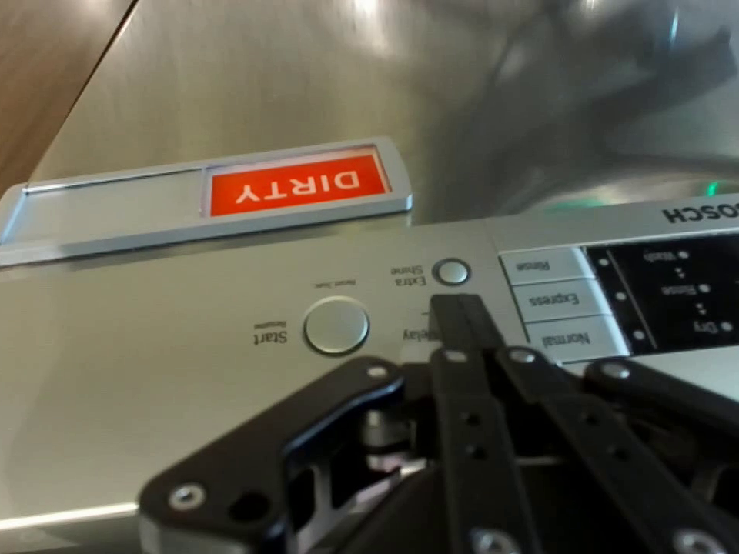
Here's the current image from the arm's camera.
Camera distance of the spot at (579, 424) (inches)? About 3.8 inches
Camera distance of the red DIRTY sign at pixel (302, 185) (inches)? About 9.8 inches
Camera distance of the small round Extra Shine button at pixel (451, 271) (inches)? About 7.8 inches
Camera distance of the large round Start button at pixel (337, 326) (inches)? About 7.2 inches
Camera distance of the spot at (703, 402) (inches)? About 4.4 inches
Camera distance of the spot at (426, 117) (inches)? About 12.6 inches
